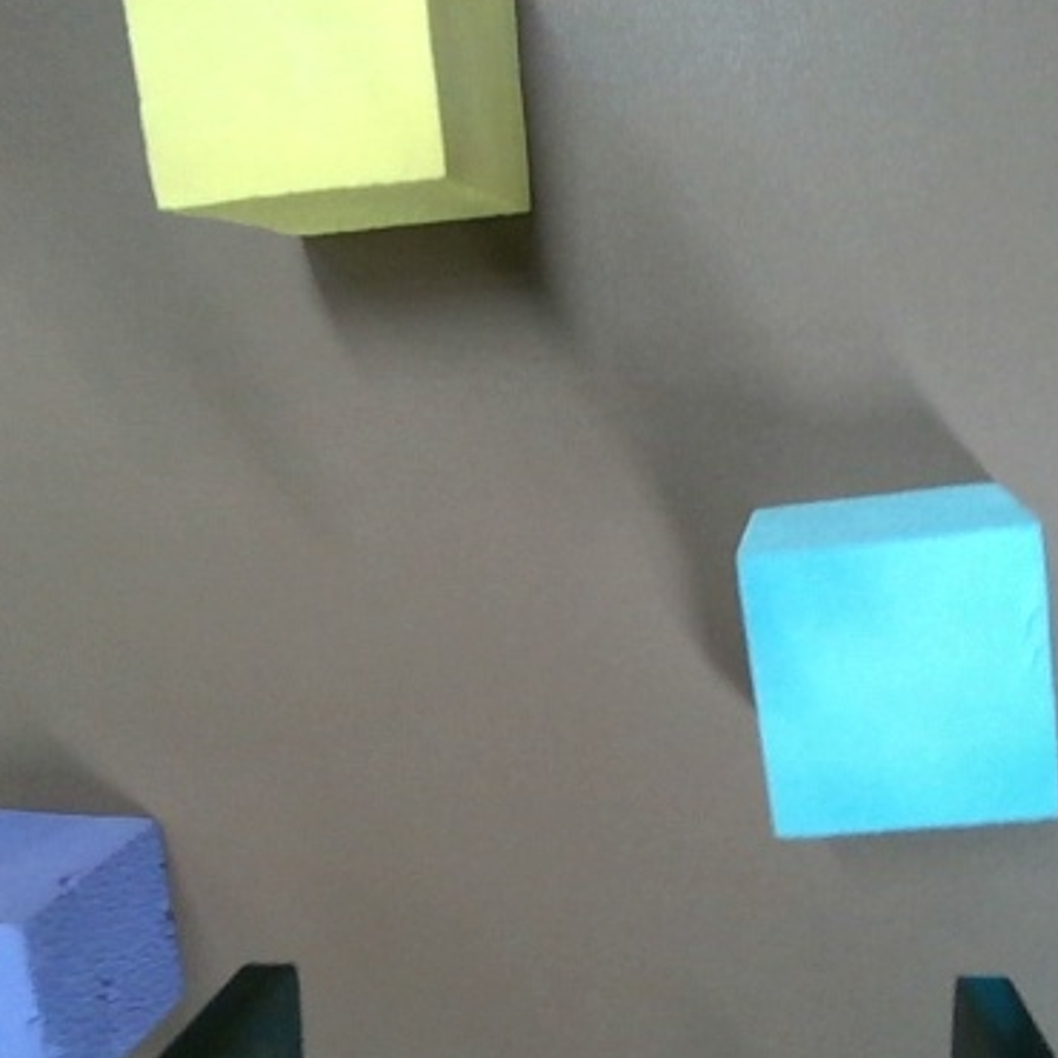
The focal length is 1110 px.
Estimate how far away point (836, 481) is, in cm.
27.1
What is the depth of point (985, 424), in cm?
26.4
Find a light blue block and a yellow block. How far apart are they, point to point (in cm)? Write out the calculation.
Light blue block: pixel (896, 613), depth ≈ 21.9 cm
Yellow block: pixel (324, 55), depth ≈ 20.4 cm
Offset in the image plane ≈ 15.0 cm
Depth offset = 21.9 - 20.4 = 1.5 cm
Total distance = √(offset in the image plane² + depth offset²) = √(15.0² + 1.5²) = 15.1 cm
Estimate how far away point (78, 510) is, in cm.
29.6
